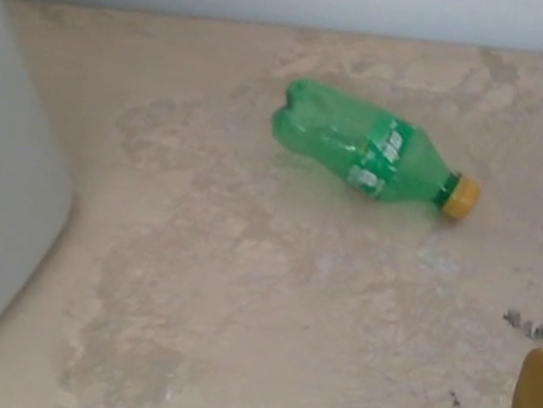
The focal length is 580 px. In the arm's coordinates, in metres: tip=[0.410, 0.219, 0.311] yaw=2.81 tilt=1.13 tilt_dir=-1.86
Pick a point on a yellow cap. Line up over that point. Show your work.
Yellow cap: at (461, 198)
Where the gripper would land: below the picture
Gap right in the picture ≈ 0.145 m
Gap up in the picture ≈ 0.209 m
Picture right, in the arm's axes = (cos(yaw), sin(yaw)) = (cos(2.81), sin(2.81)) = (-0.946, 0.326)
Picture up, in the arm's axes = (-sin(yaw), cos(yaw)) = (-0.326, -0.946)
Move = gap right × picture right + gap up × picture up = 0.145 × (-0.946, 0.326) + 0.209 × (-0.326, -0.946) = (-0.205, -0.150) m
New position = tip + move = (0.410, 0.219) + (-0.205, -0.150) = (0.205, 0.069) m
Distance to move = √((-0.205)² + (-0.150)²) = 0.254 m
Lined up before moving (within 0.02 m)? 0.254 ≥ 0.02, so no
